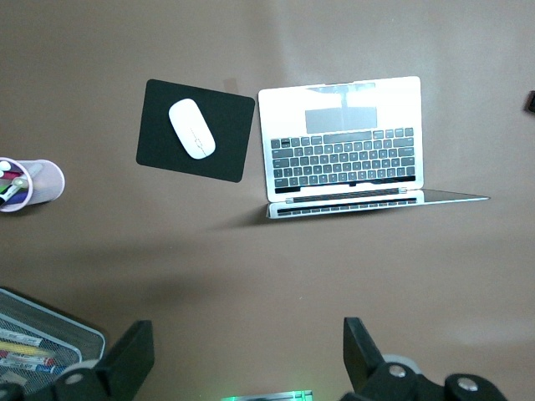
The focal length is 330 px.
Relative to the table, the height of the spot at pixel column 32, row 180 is 0.085 m.
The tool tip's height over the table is 0.473 m.
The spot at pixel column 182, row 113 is 0.021 m above the table.
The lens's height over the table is 0.628 m.
